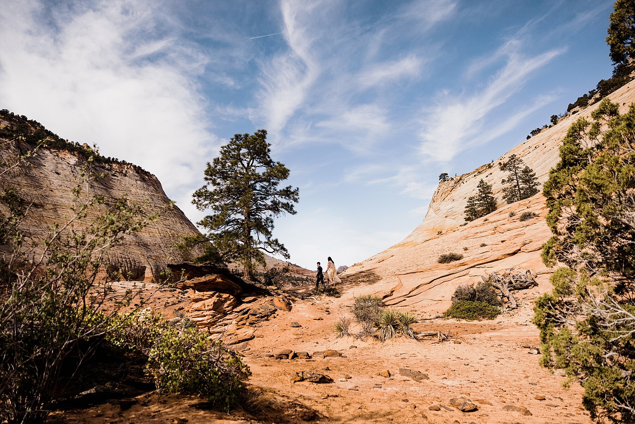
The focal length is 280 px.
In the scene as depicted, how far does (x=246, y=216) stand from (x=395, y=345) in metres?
12.3

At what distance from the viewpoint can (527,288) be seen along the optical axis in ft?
49.1

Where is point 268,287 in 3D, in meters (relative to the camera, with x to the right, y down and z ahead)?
(-3.36, 5.17, 19.53)

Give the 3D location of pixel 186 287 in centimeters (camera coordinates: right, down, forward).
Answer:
(-738, 425, 1599)

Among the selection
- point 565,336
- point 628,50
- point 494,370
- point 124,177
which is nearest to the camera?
point 565,336

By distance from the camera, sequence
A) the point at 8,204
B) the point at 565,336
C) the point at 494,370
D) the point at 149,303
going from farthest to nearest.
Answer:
the point at 149,303, the point at 494,370, the point at 565,336, the point at 8,204

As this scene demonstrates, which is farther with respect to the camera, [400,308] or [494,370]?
[400,308]

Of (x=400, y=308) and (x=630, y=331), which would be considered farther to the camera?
(x=400, y=308)

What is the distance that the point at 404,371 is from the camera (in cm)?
737

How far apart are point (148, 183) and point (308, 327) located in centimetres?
3591

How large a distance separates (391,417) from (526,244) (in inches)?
756

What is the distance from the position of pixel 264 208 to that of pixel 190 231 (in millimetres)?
23294

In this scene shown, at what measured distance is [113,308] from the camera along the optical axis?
1435 centimetres

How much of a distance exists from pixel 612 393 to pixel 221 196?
720 inches

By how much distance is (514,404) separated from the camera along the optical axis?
5594 millimetres

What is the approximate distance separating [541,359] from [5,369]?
774cm

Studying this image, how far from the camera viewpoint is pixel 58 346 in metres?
3.52

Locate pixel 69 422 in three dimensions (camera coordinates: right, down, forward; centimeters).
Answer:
(-309, 262, 354)

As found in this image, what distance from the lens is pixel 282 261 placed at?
7819 centimetres

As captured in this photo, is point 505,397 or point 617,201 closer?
point 617,201

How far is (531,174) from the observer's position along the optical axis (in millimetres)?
42062

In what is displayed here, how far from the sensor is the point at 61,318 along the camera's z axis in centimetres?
368

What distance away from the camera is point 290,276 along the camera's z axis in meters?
33.6
